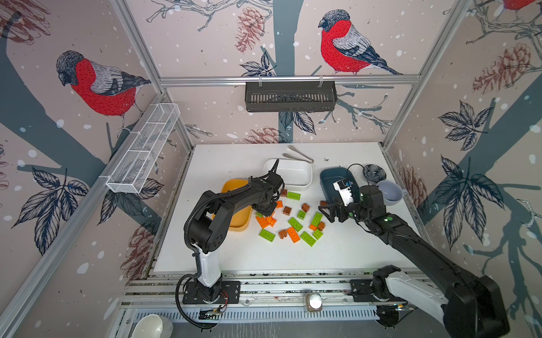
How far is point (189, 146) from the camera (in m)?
1.266
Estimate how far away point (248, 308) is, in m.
0.715
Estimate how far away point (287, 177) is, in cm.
110.2
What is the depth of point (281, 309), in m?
0.719
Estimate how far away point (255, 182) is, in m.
0.697
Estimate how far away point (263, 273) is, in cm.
81.1
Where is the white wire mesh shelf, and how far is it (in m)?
(142, 147), 0.806 m
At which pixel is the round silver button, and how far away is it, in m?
(314, 300), 0.635 m
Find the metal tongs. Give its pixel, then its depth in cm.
(296, 154), 121.4 cm
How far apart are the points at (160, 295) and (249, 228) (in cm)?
39.5
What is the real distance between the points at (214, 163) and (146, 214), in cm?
41.4
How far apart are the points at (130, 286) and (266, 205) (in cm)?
59.2
